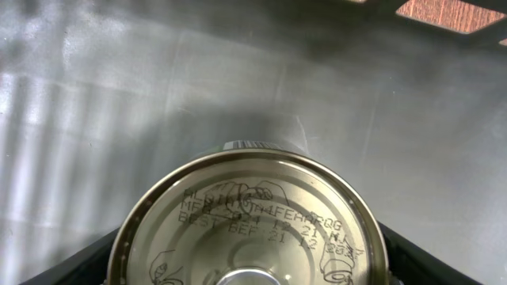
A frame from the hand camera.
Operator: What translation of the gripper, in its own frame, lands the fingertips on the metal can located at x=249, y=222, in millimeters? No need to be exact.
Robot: Left: 0 mm / up: 23 mm / back: 18 mm
